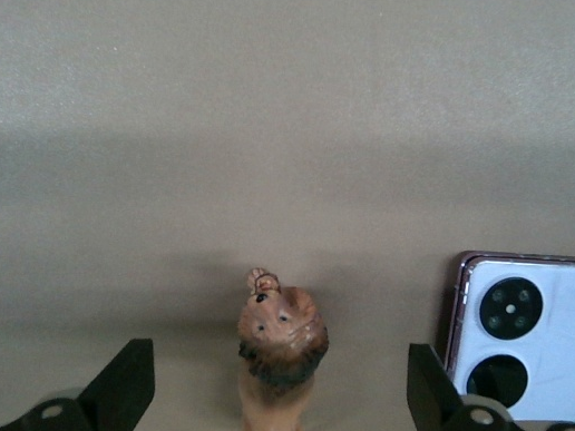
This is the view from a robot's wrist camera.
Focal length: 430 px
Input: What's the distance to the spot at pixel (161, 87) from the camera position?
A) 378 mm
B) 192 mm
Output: B
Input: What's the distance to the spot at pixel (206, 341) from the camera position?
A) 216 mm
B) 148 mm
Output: A
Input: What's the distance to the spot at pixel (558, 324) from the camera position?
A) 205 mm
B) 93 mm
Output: A
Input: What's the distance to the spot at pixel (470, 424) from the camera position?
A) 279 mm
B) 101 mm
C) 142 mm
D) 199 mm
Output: B
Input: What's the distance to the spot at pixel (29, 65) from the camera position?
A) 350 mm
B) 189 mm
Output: B
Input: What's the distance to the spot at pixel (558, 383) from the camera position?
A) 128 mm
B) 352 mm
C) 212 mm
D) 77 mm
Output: C
